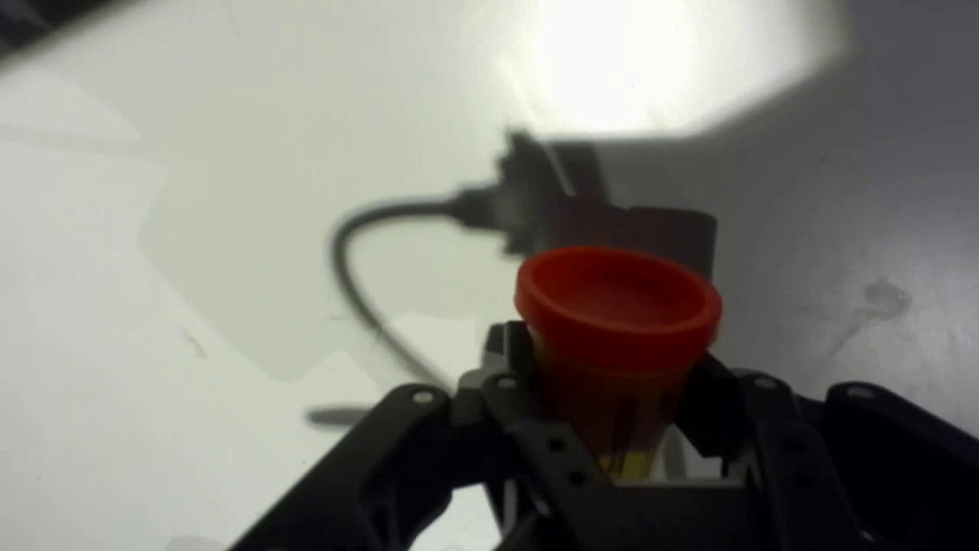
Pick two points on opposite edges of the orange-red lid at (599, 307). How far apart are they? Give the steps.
Real size ≈ 4.8 cm
Edge pixels: (514, 297), (718, 323)
Apparent size = √((718 - 514)² + (323 - 297)²) = 206 px
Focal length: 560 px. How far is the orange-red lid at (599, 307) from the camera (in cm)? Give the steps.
Distance from the camera = focal length · real size / apparent size = 560 · 4.8 / 206 = 13.0 cm
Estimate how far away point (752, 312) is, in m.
0.182
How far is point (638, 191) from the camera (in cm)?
17.9
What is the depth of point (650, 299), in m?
0.145
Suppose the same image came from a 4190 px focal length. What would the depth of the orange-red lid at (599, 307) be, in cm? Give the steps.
Distance from the camera = focal length · real size / apparent size = 4190 · 4.8 / 206 = 97.6 cm
